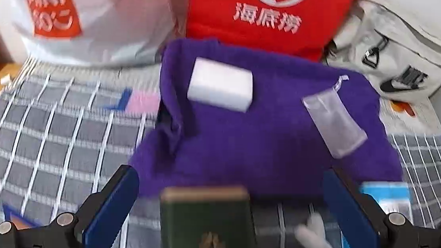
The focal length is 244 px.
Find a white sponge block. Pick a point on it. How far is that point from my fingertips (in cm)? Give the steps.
Where the fingertips would meet: pixel (230, 164), depth ~ 13.1 cm
White sponge block: pixel (220, 85), depth ~ 30.4 cm
Ahead = object depth - fingertip depth = 30.4 - 13.1 = 17.3 cm
Right of the fingertips ~ -1.2 cm
Down from the fingertips ~ -5.4 cm
Straight-line distance = sqrt(ahead**2 + right**2 + down**2) = sqrt(17.3**2 + (-1.2)**2 + (-5.4)**2) = 18.2 cm
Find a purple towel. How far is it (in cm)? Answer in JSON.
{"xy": [255, 135], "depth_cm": 31.1}
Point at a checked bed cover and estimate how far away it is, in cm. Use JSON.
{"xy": [56, 143], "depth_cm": 24.0}
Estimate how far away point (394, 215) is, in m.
0.07
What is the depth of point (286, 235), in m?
0.24
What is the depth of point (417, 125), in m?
0.42
